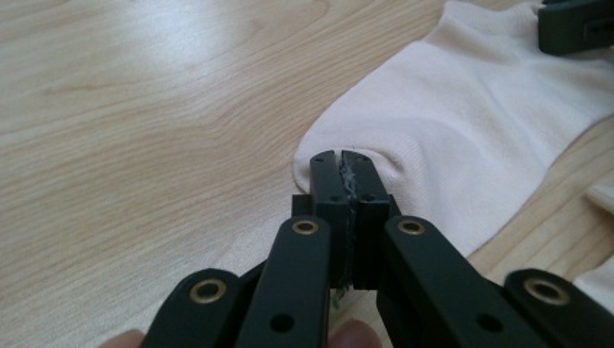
Comparing how far pixel (546, 174) and pixel (109, 209) are from the camera, the farther is pixel (546, 174).
The 3D distance between pixel (481, 157) and pixel (542, 206) comes to 1.1 in.
Pixel (200, 160) sits 4.6 in from the camera.
Between pixel (239, 32) and pixel (542, 206), the nearer to the camera turns out to be pixel (542, 206).
